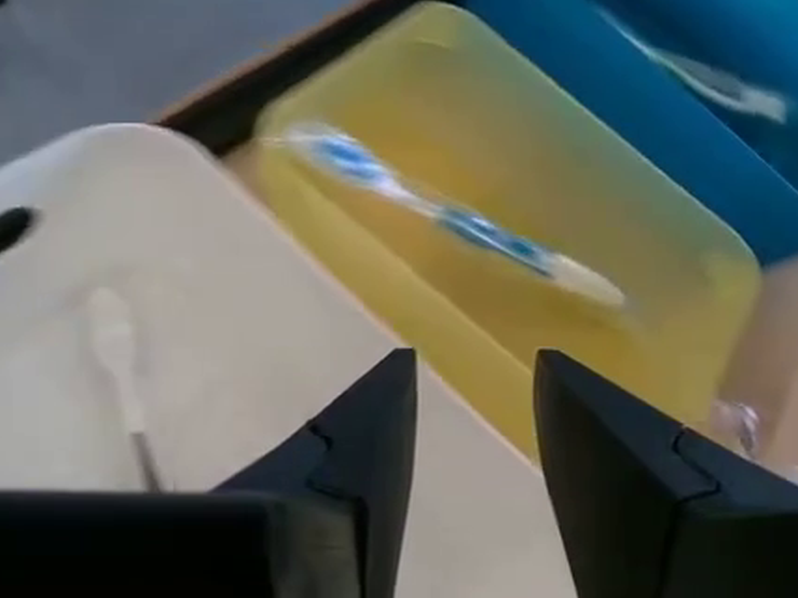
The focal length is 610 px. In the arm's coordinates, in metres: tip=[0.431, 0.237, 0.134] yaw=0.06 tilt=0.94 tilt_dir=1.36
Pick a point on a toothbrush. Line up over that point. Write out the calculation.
Toothbrush: at (334, 153)
Where the gripper would land: (324, 502)
Offset right in the image ~ -0.018 m
Offset up in the image ~ 0.102 m
Image right, in the arm's axes = (cos(yaw), sin(yaw)) = (cos(0.06), sin(0.06)) = (0.998, 0.060)
Image up, in the arm's axes = (-sin(yaw), cos(yaw)) = (-0.060, 0.998)
Move = offset right * image right + offset up * image up = -0.018 * (0.998, 0.060) + 0.102 * (-0.060, 0.998) = (-0.024, 0.101) m
Target = tip + move = (0.431, 0.237) + (-0.024, 0.101) = (0.407, 0.338) m
Distance to move = sqrt((-0.024)**2 + 0.101**2) = 0.104 m
Already lined up (within 0.02 m)? 0.104 >= 0.02, so no
